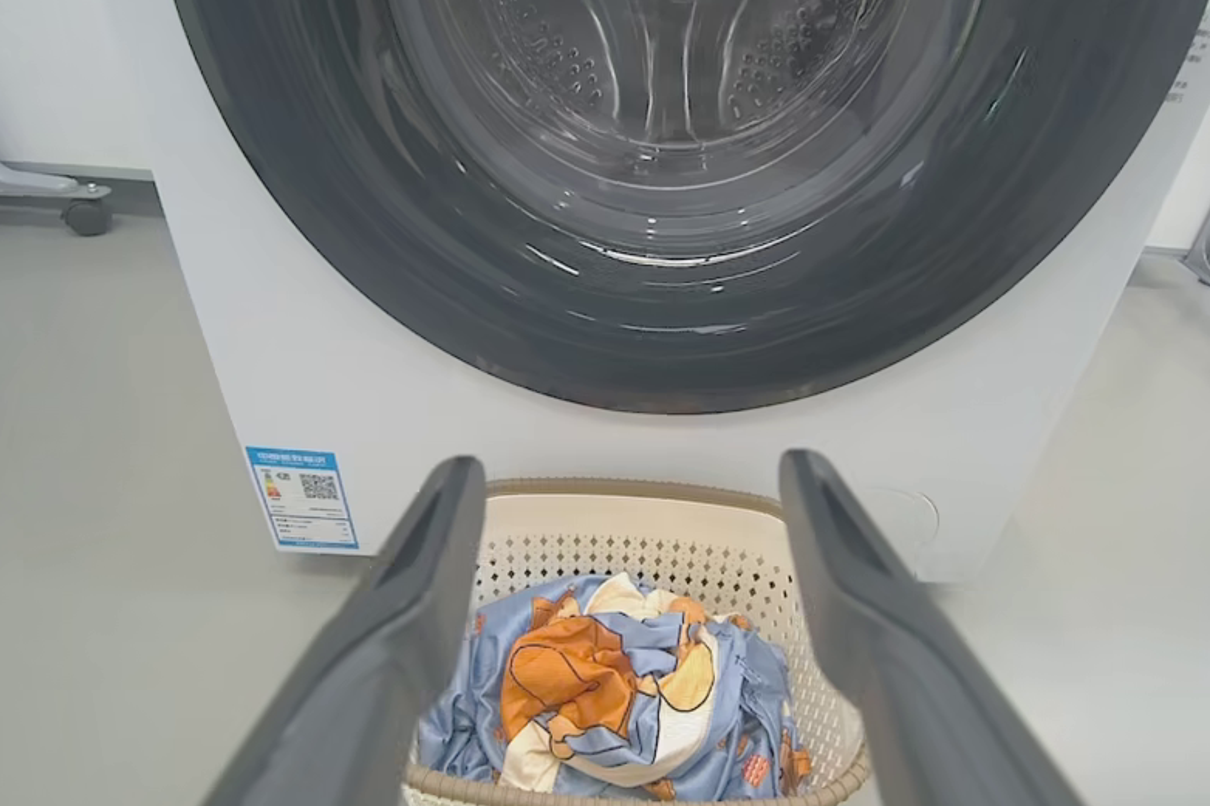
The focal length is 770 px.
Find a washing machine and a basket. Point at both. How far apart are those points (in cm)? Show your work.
Washing machine: at (655, 87), depth ≈ 40.1 cm
Basket: at (697, 539), depth ≈ 47.4 cm
Gap in the image plane ≈ 25.7 cm
Depth gap = 47.4 − 40.1 = 7.3 cm
Distance = √(gap in the image plane² + depth gap²) = √(25.7² + 7.3²) = 26.7 cm
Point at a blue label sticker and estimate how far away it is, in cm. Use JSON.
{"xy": [297, 477], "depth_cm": 49.9}
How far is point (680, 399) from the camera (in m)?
0.42
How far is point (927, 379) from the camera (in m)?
0.45
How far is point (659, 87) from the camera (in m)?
0.40
